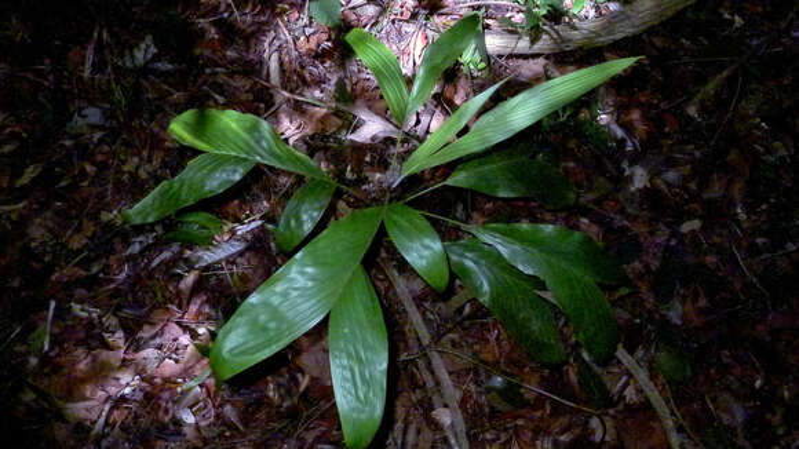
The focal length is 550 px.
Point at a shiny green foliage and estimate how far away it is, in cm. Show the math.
Pixel: (524, 110)
Opposite edges: (408, 171), (637, 58)
Size in pixels = sqrt((637 - 408)**2 + (171 - 58)**2) = 255 px
True size ~ 25.4 cm
Distance = focal length * true size / size in pixels = 550 * 25.4 / 255 = 54.8 cm
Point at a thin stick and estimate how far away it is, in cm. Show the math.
Pixel: (514, 380)
Opposite edges: (429, 347), (598, 413)
Size in pixels = sqrt((598 - 429)**2 + (413 - 347)**2) = 181 px
True size ~ 20.2 cm
Distance = focal length * true size / size in pixels = 550 * 20.2 / 181 = 61.4 cm
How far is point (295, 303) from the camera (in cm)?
47.5
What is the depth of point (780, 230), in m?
0.688
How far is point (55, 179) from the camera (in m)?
0.654
